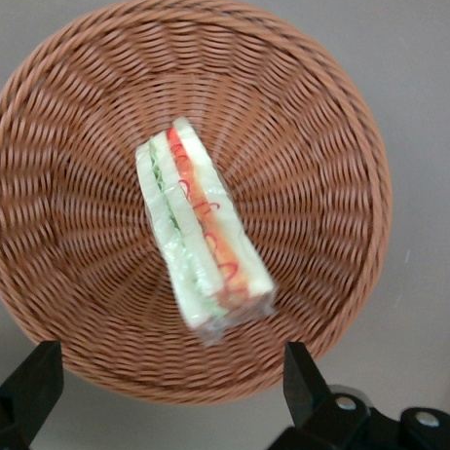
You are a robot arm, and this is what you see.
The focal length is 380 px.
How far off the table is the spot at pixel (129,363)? approximately 4.2 centimetres
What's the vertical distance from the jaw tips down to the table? approximately 16.6 centimetres
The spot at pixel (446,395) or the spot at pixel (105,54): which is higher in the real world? the spot at pixel (105,54)
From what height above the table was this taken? approximately 31.0 centimetres
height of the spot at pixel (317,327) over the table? approximately 5.1 centimetres
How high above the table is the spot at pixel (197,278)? approximately 12.6 centimetres
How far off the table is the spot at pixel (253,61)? approximately 3.4 centimetres
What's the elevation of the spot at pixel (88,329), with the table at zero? approximately 3.3 centimetres
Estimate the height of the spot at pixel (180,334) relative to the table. approximately 1.6 centimetres
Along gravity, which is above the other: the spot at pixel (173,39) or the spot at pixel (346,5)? the spot at pixel (173,39)
